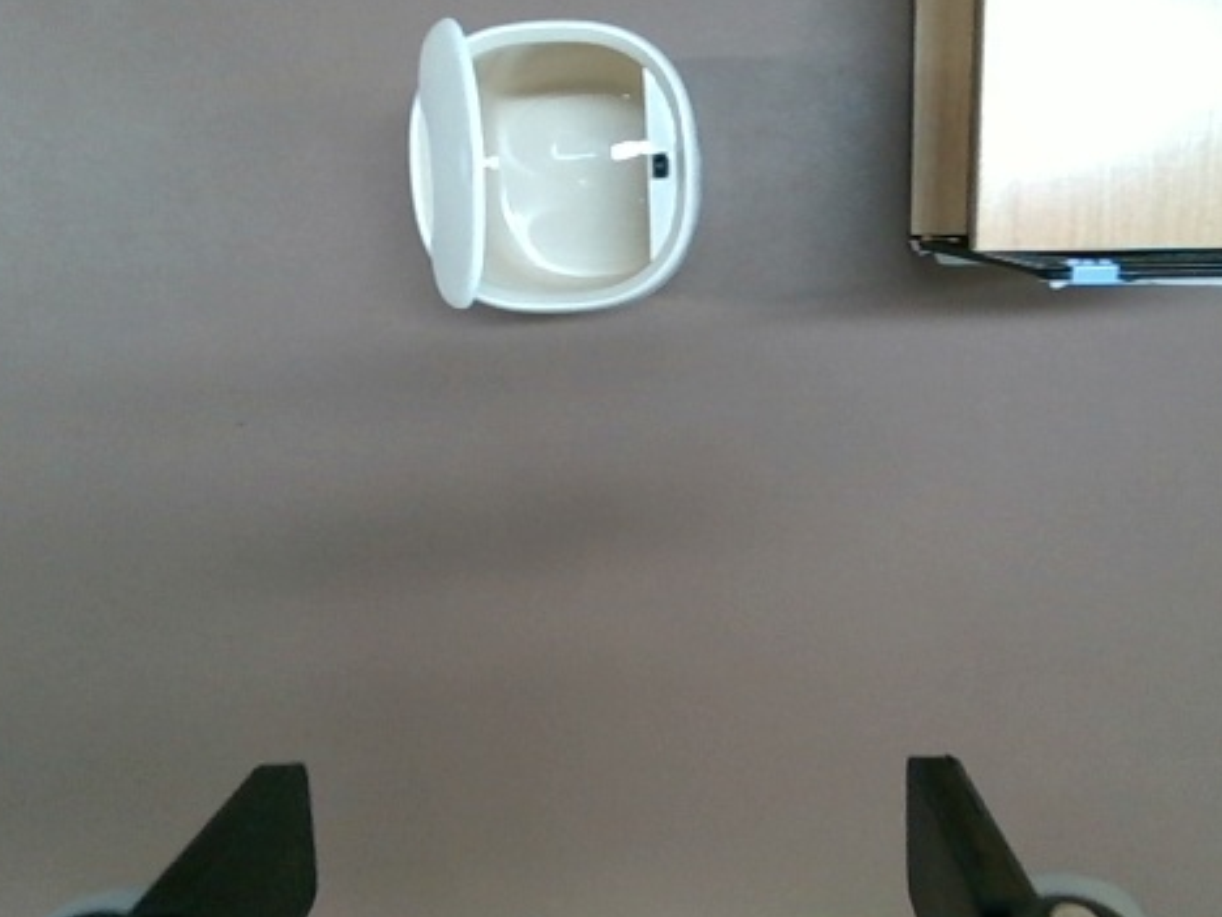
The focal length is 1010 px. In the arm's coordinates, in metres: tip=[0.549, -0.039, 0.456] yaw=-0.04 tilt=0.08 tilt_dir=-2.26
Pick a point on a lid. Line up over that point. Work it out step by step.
Lid: pixel (439, 160)
Spot straight below the gripper: (708, 344)
Gap right in the image ≈ -0.117 m
Gap up in the image ≈ 0.105 m
Image right, in the arm's axes = (cos(yaw), sin(yaw)) = (cos(-0.04), sin(-0.04)) = (0.999, -0.040)
Image up, in the arm's axes = (-sin(yaw), cos(yaw)) = (0.040, 0.999)
Move = gap right × image right + gap up × image up = -0.117 × (0.999, -0.040) + 0.105 × (0.040, 0.999) = (-0.113, 0.110) m
Goal = tip + move = (0.549, -0.039) + (-0.113, 0.110) = (0.436, 0.071) m
Length of the move = √((-0.113)² + 0.110²) = 0.158 m
Already lined up (within 0.02 m)? 0.158 ≥ 0.02, so no
